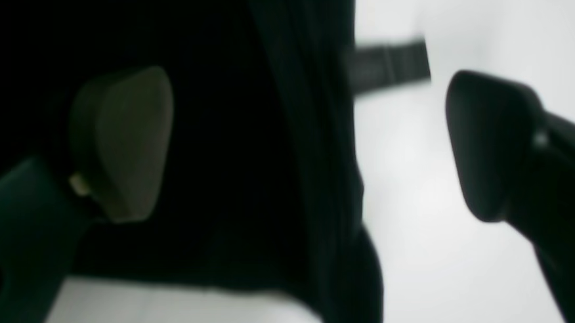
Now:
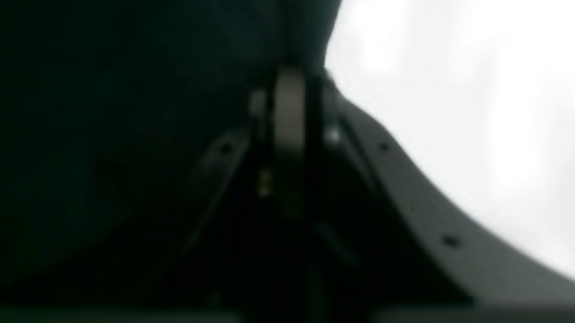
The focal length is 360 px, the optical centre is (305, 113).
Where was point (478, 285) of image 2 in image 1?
on the gripper
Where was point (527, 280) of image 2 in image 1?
on the gripper
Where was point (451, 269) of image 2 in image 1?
on the gripper
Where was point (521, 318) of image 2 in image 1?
on the gripper
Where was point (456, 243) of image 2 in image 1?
on the gripper
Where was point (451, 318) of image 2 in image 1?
on the gripper
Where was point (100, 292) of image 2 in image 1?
on the gripper
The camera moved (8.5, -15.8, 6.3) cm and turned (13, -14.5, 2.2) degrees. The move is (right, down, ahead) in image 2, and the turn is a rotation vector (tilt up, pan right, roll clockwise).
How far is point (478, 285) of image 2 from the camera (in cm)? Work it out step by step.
Match in image 1: it moves with the camera, so can't triangulate
Depth by eye ≈ 4.8 cm
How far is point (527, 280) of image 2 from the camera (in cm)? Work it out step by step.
Match in image 1: it moves with the camera, so can't triangulate
Depth by eye ≈ 5.0 cm
